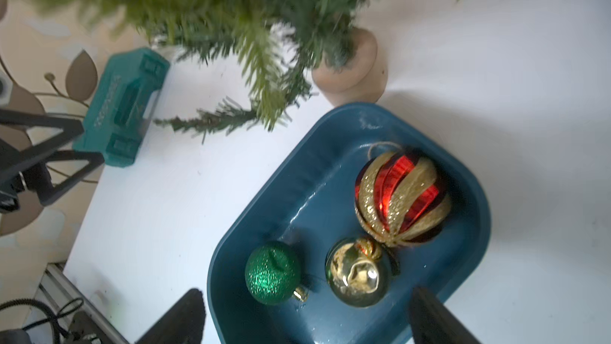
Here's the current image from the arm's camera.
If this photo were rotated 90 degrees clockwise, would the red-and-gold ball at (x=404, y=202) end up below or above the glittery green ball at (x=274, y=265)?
Below
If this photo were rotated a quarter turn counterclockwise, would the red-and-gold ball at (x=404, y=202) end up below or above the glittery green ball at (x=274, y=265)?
Above
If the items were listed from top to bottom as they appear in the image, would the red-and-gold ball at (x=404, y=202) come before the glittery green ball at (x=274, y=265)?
Yes
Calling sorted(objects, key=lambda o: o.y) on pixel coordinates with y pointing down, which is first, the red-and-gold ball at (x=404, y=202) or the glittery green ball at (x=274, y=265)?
The red-and-gold ball
